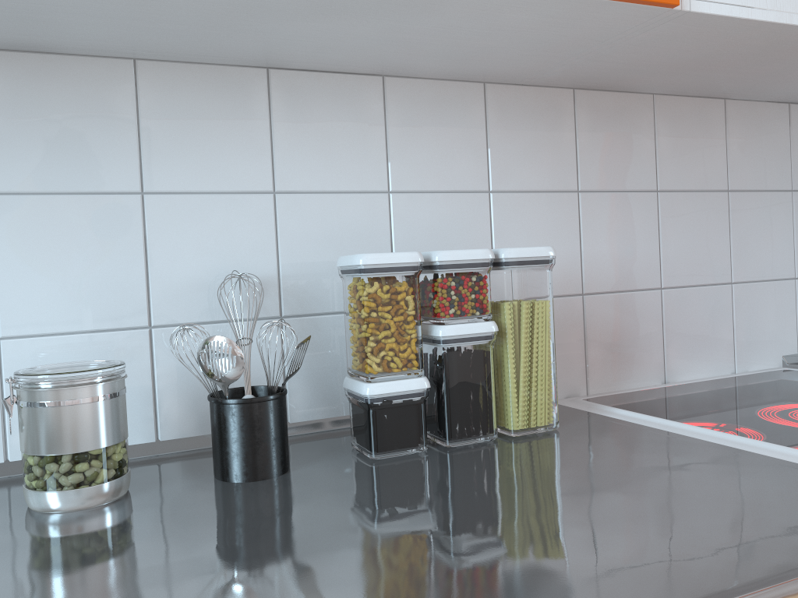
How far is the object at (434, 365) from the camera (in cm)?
95.5
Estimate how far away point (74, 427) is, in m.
0.721
